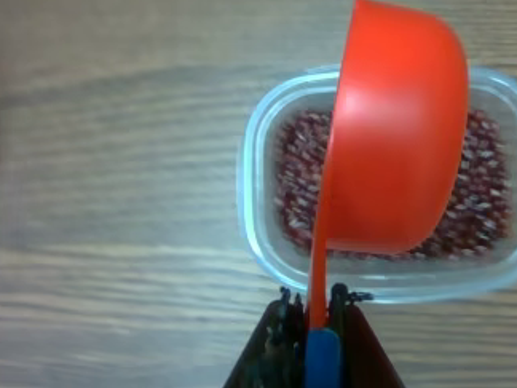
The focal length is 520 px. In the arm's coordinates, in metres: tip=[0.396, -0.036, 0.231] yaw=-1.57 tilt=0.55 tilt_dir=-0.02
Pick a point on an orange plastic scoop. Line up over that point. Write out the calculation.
Orange plastic scoop: pixel (394, 142)
Going straight down, the gripper lands at: (324, 239)
Error right in the image ≈ 0.013 m
Error up in the image ≈ 0.035 m
Image right, in the arm's axes = (cos(yaw), sin(yaw)) = (cos(-1.57), sin(-1.57)) = (0.001, -1.000)
Image up, in the arm's axes = (-sin(yaw), cos(yaw)) = (1.000, 0.001)
Move = error right · image right + error up · image up = 0.013 · (0.001, -1.000) + 0.035 · (1.000, 0.001) = (0.035, -0.013) m
Goal = tip + move = (0.396, -0.036) + (0.035, -0.013) = (0.431, -0.049) m
Distance to move = √(0.035² + (-0.013)²) = 0.037 m
Lined up before moving (within 0.02 m)? 0.037 ≥ 0.02, so no
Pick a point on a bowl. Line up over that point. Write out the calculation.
Bowl: pixel (399, 280)
Going straight down, the gripper lands at: (324, 239)
Error right in the image ≈ 0.038 m
Error up in the image ≈ -0.016 m
Image right, in the arm's axes = (cos(yaw), sin(yaw)) = (cos(-1.57), sin(-1.57)) = (0.001, -1.000)
Image up, in the arm's axes = (-sin(yaw), cos(yaw)) = (1.000, 0.001)
Move = error right · image right + error up · image up = 0.038 · (0.001, -1.000) + (-0.016) · (1.000, 0.001) = (-0.016, -0.038) m
Goal = tip + move = (0.396, -0.036) + (-0.016, -0.038) = (0.380, -0.074) m
Distance to move = √((-0.016)² + (-0.038)²) = 0.041 m
Lined up before moving (within 0.02 m)? 0.041 ≥ 0.02, so no
